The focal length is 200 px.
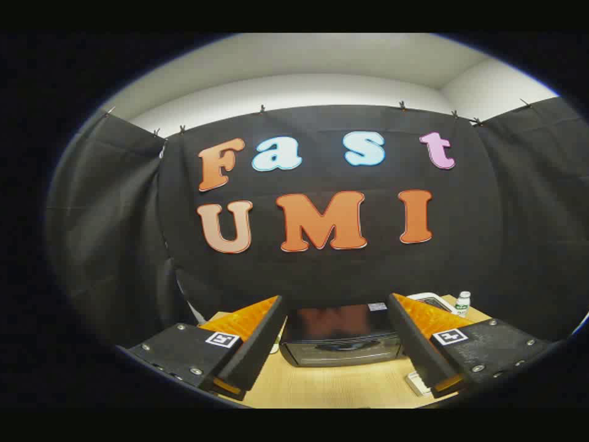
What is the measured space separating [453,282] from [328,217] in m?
0.692

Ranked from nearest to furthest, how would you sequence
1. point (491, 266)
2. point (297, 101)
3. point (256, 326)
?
point (256, 326), point (491, 266), point (297, 101)

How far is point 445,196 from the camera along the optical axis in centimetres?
68.9

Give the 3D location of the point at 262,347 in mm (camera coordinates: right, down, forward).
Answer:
(-22, 79, 91)

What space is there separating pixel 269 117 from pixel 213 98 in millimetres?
917

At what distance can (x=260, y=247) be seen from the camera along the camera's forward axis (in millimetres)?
842

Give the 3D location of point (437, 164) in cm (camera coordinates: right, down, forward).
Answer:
(61.5, -30.6, 69.5)

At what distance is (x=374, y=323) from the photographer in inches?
17.63

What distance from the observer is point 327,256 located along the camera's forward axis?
786 mm

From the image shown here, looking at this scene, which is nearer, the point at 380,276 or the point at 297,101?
the point at 380,276

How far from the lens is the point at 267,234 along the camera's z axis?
2.735ft

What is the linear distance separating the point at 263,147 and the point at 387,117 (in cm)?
58.1

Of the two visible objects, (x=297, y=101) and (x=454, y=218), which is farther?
(x=297, y=101)

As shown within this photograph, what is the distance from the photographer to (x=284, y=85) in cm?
116.7

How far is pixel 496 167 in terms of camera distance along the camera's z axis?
2.008ft

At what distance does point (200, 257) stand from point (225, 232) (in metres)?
0.222

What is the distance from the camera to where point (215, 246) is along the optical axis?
0.875 m

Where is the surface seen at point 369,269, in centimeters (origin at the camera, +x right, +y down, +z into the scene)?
(30.0, 22.9, 75.3)

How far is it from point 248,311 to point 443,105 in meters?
1.873

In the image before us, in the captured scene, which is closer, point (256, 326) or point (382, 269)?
point (256, 326)

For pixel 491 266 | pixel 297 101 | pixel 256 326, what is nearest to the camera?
pixel 256 326

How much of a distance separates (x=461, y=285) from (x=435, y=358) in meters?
0.997

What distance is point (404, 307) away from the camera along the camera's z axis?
0.104m
